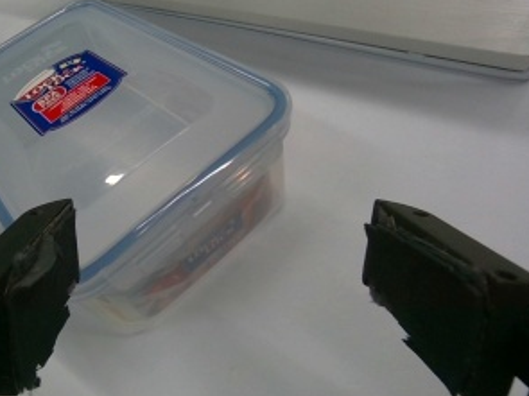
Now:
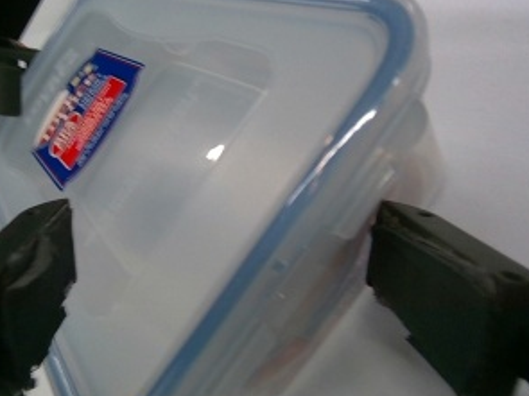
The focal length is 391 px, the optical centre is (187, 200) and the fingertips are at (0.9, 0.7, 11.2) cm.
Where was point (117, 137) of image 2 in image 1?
[95, 113]
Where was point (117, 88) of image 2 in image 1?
[101, 81]
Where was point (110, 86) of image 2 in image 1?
[95, 78]
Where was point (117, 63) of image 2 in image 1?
[103, 65]
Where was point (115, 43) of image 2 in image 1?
[101, 51]
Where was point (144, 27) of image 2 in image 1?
[127, 48]
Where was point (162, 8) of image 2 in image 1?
[143, 40]
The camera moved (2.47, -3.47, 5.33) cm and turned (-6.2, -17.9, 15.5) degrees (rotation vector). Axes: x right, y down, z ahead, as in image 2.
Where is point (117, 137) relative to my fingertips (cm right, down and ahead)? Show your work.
In image 1: (95, 113)
Lens distortion: small
With the camera's turn undone = (95, 113) rotated by (6.2, 17.9, -15.5) degrees = (191, 83)
Parallax in x = 191 - 117 = 74 px
Pixels from centre = 191 - 187 = 4 px
Depth = (focal length * move right - pixels from centre * move ahead) / parallax = (391 * 2.47 - 4 * 5.33) / 74 = (965.77 - 21.32) / 74 = 944.45 / 74 = 12.8 cm
Right of the camera = (x - centre x) * depth / focal length = (117 - 187) * 12.8 / 391 = -2.3 cm
Down from the camera = (y - centre y) * depth / focal length = (137 - 200) * 12.8 / 391 = -2.1 cm
From the fingertips = (right, down, depth) - fingertips = (-2.3, -2.1, 12.8) - (0.9, 0.7, 11.2) = (-3.2, -2.8, 1.6) cm
Between the fingers? no
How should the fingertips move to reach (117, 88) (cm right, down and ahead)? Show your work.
In image 1: (101, 81)
Lens distortion: small
With the camera's turn undone = (101, 81) rotated by (6.2, 17.9, -15.5) degrees = (188, 49)
Parallax in x = 188 - 117 = 71 px
Pixels from centre = 188 - 187 = 1 px
Depth = (focal length * move right - pixels from centre * move ahead) / parallax = (391 * 2.47 - 1 * 5.33) / 71 = (965.77 - 5.33) / 71 = 960.44 / 71 = 13.5 cm
Right of the camera = (x - centre x) * depth / focal length = (117 - 187) * 13.5 / 391 = -2.4 cm
Down from the camera = (y - centre y) * depth / focal length = (88 - 200) * 13.5 / 391 = -3.9 cm
From the fingertips = (right, down, depth) - fingertips = (-2.4, -3.9, 13.5) - (0.9, 0.7, 11.2) = (-3.3, -4.6, 2.3) cm
Between the fingers? no
